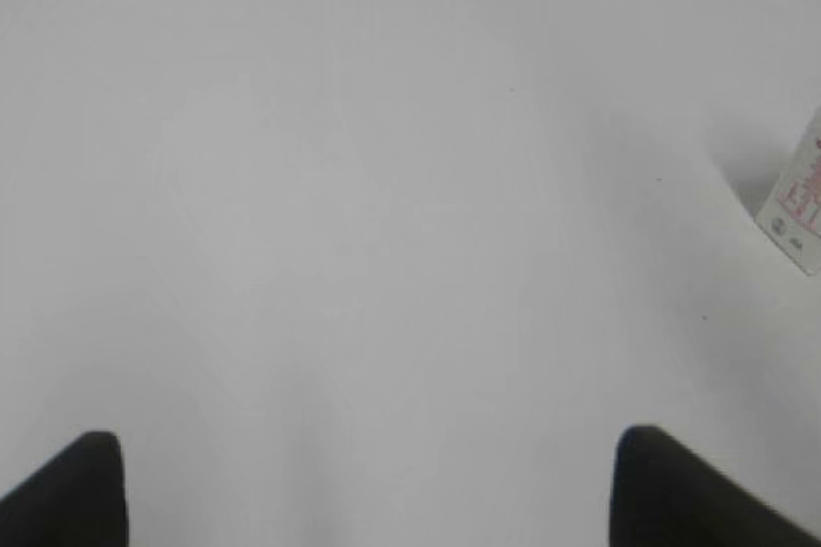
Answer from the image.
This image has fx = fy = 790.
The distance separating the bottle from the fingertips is 38.5 centimetres.
